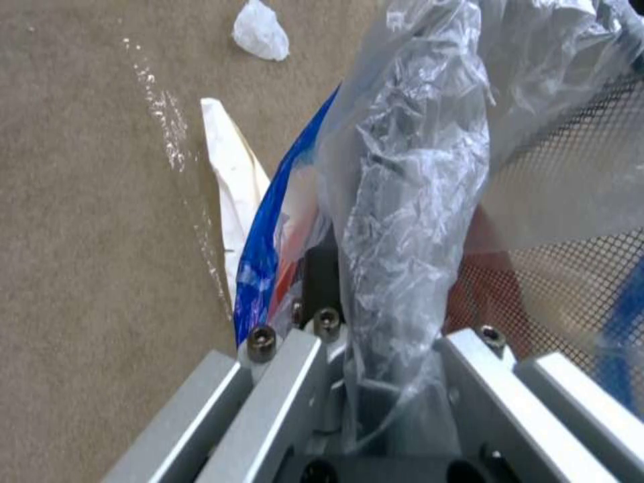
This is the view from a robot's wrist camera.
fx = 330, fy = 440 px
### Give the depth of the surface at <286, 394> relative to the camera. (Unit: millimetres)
It's about 74 millimetres away.

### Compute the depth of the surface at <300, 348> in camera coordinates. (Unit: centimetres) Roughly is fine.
I'd estimate 9 centimetres.

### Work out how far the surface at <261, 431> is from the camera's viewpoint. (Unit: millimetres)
The camera is 66 millimetres from the surface at <261, 431>.

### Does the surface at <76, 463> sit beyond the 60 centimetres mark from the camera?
no

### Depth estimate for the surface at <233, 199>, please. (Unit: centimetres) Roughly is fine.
Depth: 43 centimetres.

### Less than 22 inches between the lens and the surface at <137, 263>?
yes

